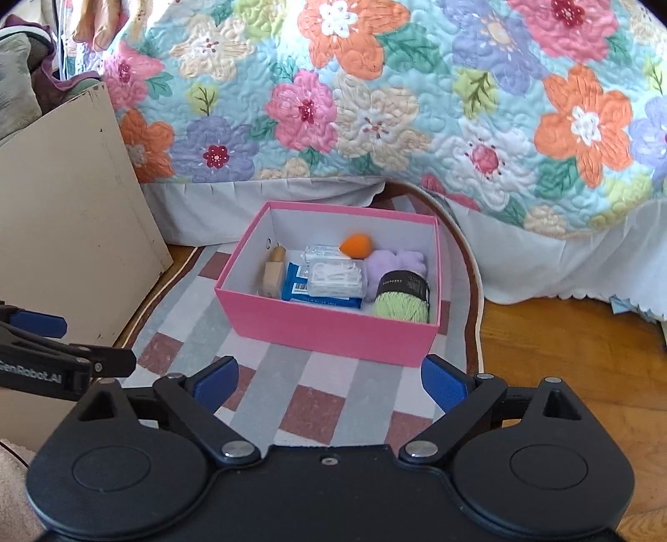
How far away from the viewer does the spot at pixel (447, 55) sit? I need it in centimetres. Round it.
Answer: I'd say 28 cm.
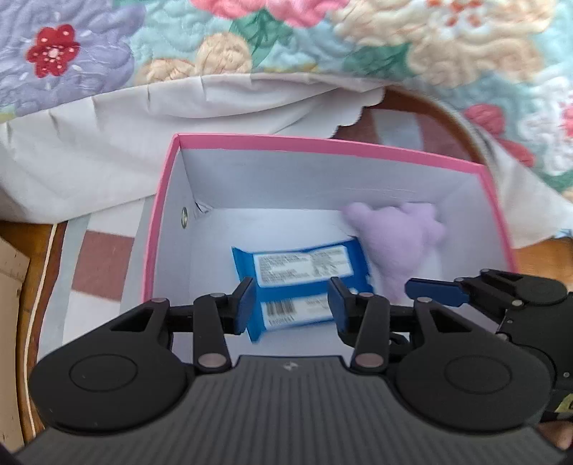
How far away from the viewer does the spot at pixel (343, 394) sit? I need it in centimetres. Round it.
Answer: I'd say 5 cm.
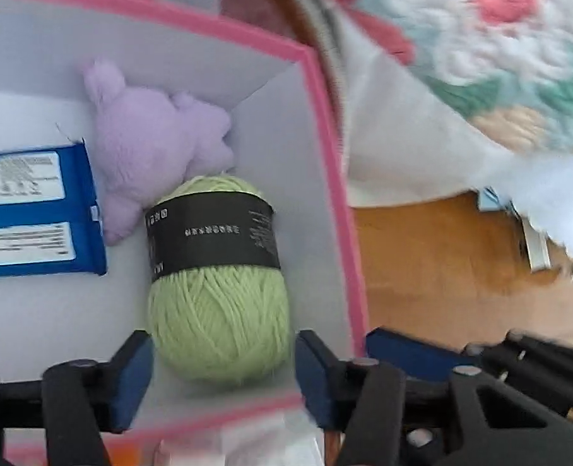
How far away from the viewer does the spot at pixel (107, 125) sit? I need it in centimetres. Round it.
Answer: I'd say 25 cm.
